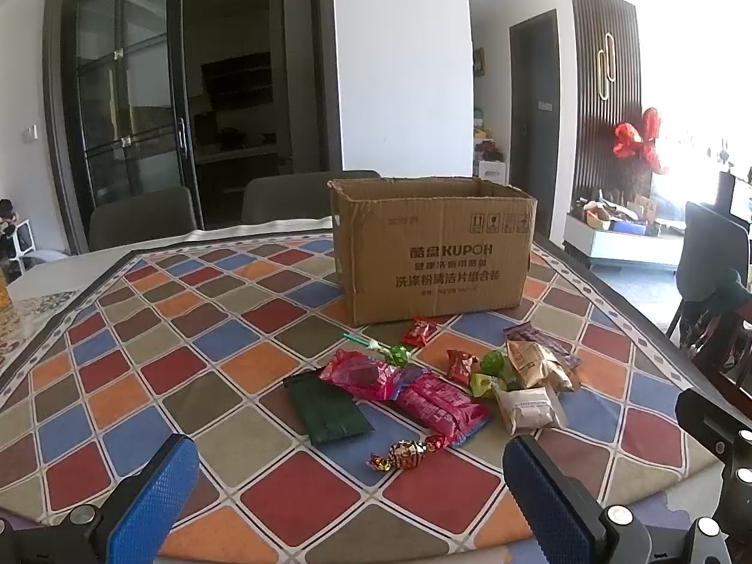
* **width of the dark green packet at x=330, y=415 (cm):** 4.6
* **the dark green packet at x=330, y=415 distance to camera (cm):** 30.6
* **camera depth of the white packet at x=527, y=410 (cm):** 27.3
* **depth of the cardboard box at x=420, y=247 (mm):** 390
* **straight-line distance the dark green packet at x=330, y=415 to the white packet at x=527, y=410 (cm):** 16.5
